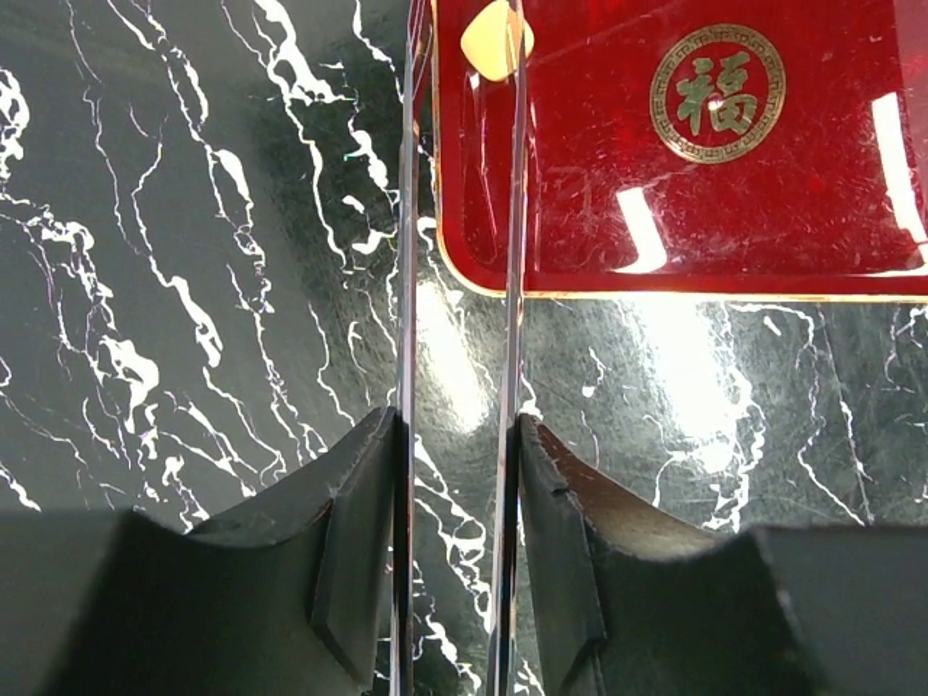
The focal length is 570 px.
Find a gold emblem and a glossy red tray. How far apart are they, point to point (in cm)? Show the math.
Gold emblem: at (722, 73), depth ≈ 23.8 cm
Glossy red tray: at (730, 148), depth ≈ 24.5 cm
Gap in the image plane ≈ 3.0 cm
Depth gap = 24.5 - 23.8 = 0.7 cm
Distance = sqrt(gap in the image plane^2 + depth gap^2) = sqrt(3.0^2 + 0.7^2) = 3.1 cm
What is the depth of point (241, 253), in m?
0.295
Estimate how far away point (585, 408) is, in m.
0.289
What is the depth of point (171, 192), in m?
0.292
